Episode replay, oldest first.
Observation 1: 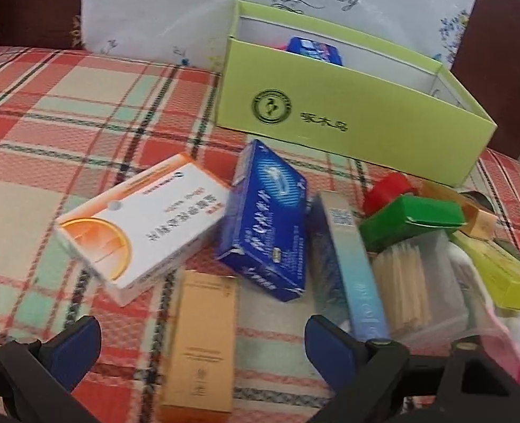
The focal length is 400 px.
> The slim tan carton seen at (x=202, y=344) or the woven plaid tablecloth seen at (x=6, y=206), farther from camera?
woven plaid tablecloth
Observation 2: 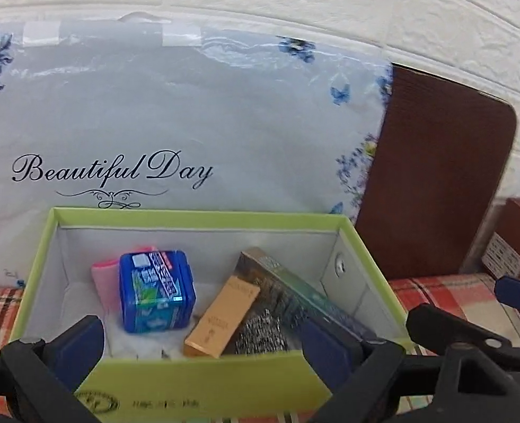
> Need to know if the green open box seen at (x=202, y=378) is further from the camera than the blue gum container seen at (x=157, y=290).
No.
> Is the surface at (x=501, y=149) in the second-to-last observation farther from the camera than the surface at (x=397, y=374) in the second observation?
Yes.
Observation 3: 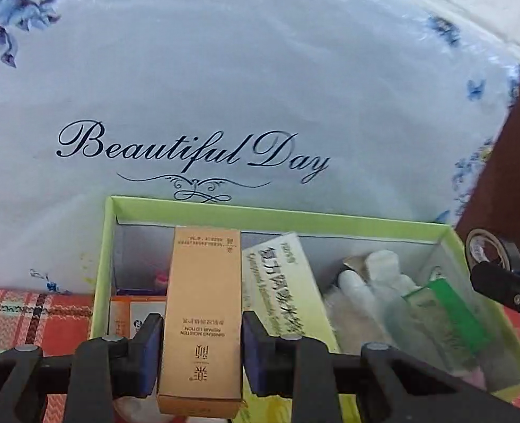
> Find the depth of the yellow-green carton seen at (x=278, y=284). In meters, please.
0.205
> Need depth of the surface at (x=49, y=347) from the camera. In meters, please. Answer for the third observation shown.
0.233
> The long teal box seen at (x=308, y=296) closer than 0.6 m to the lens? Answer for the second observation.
Yes.
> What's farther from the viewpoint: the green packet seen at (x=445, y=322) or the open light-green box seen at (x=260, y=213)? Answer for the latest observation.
open light-green box
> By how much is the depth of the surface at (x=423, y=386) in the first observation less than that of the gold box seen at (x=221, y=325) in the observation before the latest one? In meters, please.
0.225
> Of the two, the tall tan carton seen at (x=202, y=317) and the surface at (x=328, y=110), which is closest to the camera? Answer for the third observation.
tall tan carton seen at (x=202, y=317)
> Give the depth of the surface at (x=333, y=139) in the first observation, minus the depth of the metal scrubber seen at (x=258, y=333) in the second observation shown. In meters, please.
0.050
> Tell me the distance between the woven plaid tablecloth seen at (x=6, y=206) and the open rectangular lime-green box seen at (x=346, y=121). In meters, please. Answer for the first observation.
0.293
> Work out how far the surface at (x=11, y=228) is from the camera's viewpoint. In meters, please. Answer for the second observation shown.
0.313
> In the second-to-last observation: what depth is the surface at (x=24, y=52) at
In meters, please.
0.241
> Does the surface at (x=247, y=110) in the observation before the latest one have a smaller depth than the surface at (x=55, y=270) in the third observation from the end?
No.
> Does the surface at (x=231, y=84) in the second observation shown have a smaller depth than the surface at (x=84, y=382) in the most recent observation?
No.
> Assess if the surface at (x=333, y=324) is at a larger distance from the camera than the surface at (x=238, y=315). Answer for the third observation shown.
Yes.
